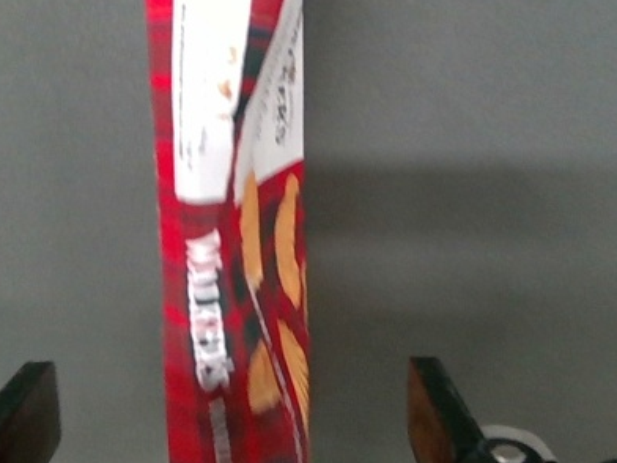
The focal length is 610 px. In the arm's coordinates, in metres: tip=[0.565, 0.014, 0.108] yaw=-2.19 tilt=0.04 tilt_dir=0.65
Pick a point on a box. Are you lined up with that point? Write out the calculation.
Box: at (232, 255)
Where the gripper would land: (228, 364)
Gap right in the picture ≈ 0.001 m
Gap up in the picture ≈ 0.029 m
Picture right, in the arm's axes = (cos(yaw), sin(yaw)) = (cos(-2.19), sin(-2.19)) = (-0.580, -0.814)
Picture up, in the arm's axes = (-sin(yaw), cos(yaw)) = (0.814, -0.580)
Move = gap right × picture right + gap up × picture up = 0.001 × (-0.580, -0.814) + 0.029 × (0.814, -0.580) = (0.023, -0.018) m
New position = tip + move = (0.565, 0.014) + (0.023, -0.018) = (0.588, -0.004) m
Distance to move = √(0.023² + (-0.018)²) = 0.029 m
Lined up (within 0.02 m)? 0.029 ≥ 0.02, so no
